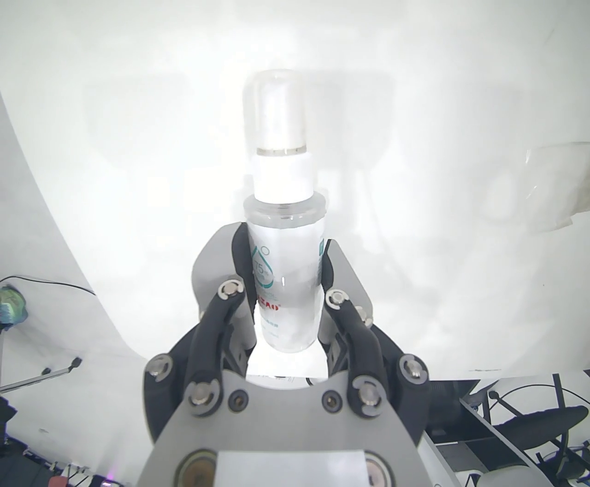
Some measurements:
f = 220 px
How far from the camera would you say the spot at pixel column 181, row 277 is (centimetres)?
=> 16 cm
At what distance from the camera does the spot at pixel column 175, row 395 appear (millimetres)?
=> 64 mm
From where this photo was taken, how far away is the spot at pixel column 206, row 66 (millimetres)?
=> 92 mm
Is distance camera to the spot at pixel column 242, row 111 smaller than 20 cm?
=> yes
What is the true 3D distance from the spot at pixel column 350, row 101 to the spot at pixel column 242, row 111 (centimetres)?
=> 5 cm
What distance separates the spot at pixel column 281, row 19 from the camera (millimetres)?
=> 83 mm
